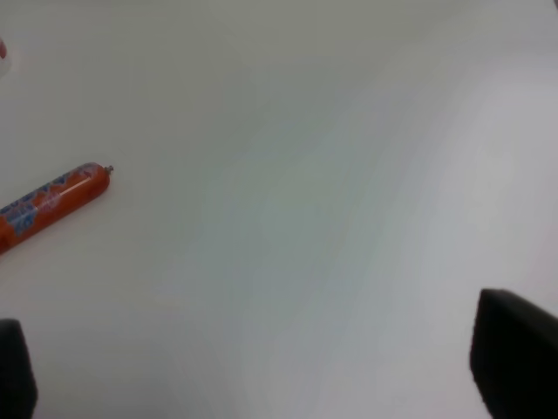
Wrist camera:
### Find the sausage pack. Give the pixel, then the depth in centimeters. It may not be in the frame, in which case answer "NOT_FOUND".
(52, 205), 43 cm

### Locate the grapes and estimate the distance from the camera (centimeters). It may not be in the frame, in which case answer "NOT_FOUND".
NOT_FOUND

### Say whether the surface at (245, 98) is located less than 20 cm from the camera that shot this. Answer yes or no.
No

